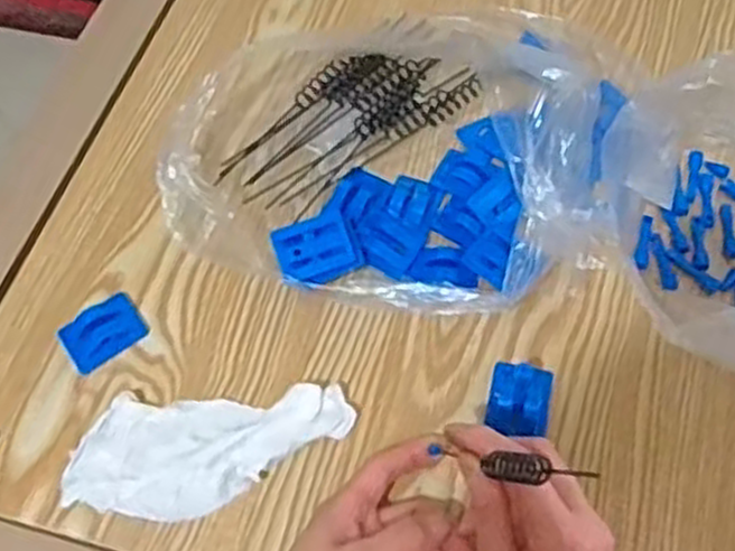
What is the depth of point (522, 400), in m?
0.481
